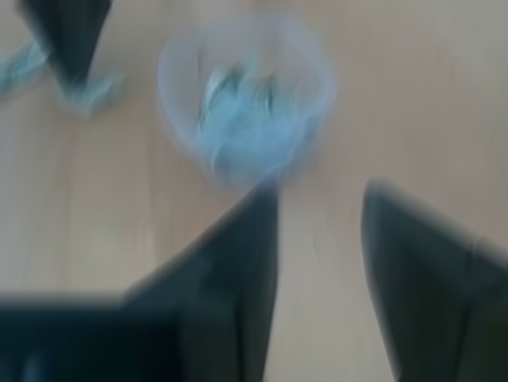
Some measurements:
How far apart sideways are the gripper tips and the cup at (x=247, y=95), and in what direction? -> Left 2.9cm
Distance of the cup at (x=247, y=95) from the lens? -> Roughly 23.8cm
